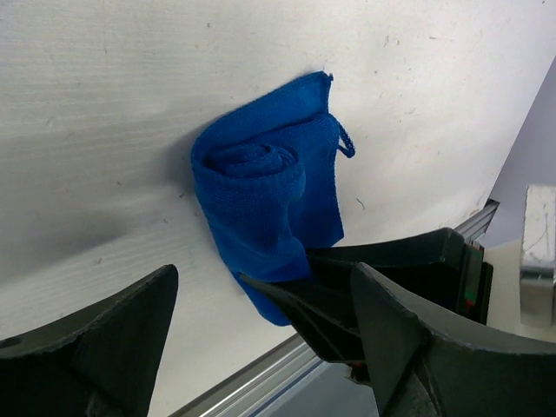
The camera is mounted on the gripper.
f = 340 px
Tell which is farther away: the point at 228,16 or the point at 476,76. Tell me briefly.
The point at 476,76 is deeper.
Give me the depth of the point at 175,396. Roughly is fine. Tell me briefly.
Roughly 25cm from the viewpoint.
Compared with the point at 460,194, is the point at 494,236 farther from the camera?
yes
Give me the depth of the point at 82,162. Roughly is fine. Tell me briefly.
The camera is 14cm from the point at 82,162.
